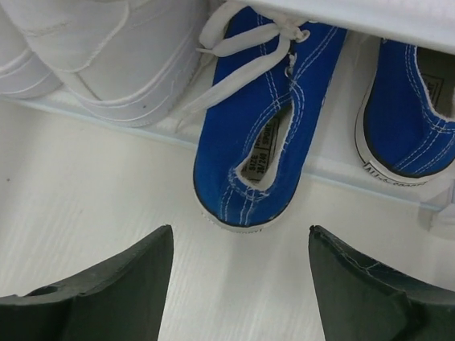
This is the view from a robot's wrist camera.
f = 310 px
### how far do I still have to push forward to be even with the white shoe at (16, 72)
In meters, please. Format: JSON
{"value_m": 0.116}

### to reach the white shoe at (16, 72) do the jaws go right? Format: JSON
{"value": false}

